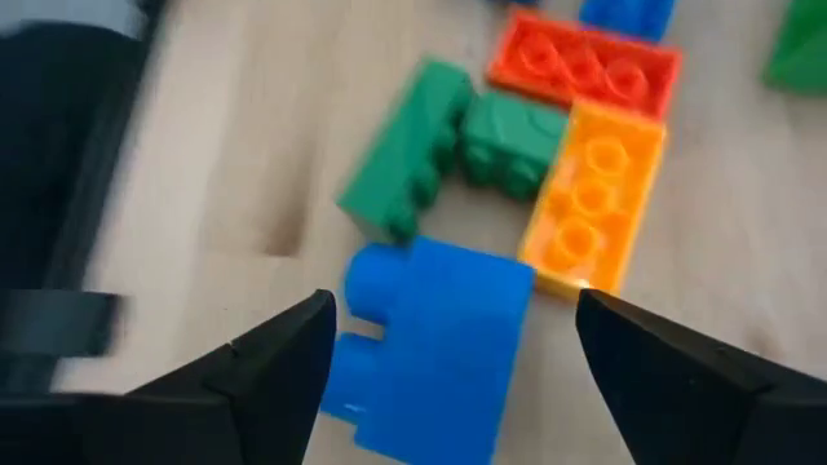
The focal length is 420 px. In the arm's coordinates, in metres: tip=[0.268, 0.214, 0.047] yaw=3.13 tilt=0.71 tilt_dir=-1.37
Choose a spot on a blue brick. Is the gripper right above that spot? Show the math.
Blue brick: pixel (433, 341)
Going straight down, the gripper lands at: (460, 313)
Offset right in the image ≈ -0.008 m
Offset up in the image ≈ -0.008 m
Image right, in the arm's axes = (cos(yaw), sin(yaw)) = (cos(3.13), sin(3.13)) = (-1.000, 0.012)
Image up, in the arm's axes = (-sin(yaw), cos(yaw)) = (-0.012, -1.000)
Move = offset right · image right + offset up · image up = -0.008 · (-1.000, 0.012) + (-0.008) · (-0.012, -1.000) = (0.008, 0.008) m
Target = tip + move = (0.268, 0.214) + (0.008, 0.008) = (0.276, 0.222) m
Length of the move = √(0.008² + 0.008²) = 0.011 m
Lined up (within 0.02 m)? 0.011 < 0.02, so yes
